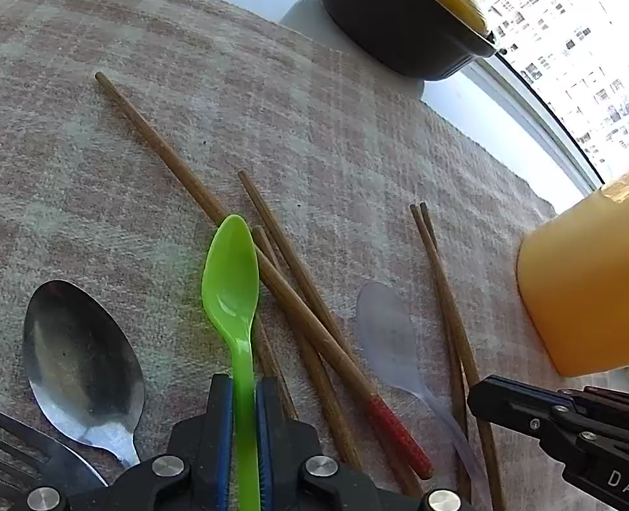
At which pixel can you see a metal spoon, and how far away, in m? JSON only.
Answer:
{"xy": [82, 356], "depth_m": 0.098}

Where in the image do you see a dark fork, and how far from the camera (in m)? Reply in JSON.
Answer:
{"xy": [69, 467], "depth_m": 0.085}

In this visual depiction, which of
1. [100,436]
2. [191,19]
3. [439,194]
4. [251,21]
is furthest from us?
[439,194]

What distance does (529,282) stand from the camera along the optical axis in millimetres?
269

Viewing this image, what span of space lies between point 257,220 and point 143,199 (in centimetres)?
4.6

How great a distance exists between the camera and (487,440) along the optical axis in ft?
0.58

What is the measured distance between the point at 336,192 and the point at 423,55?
6.76 inches

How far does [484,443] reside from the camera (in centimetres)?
17.8

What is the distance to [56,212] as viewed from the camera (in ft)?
0.37

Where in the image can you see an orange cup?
[603,278]

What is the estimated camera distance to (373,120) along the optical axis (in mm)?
242

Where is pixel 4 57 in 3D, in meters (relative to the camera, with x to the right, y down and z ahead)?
(-0.128, -0.092, 0.119)

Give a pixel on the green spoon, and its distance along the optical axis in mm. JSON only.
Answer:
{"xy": [233, 293], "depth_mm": 124}

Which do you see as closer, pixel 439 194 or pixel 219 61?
pixel 219 61

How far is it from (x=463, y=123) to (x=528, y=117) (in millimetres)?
312

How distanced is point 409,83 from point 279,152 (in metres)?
0.19

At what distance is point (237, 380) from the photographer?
11.3 centimetres

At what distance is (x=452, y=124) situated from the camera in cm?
31.6

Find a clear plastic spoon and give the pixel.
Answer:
(387,337)

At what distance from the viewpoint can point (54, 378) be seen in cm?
9.1

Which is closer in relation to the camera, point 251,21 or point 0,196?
point 0,196

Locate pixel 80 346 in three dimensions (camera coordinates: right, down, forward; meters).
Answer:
(-0.067, 0.026, 0.099)
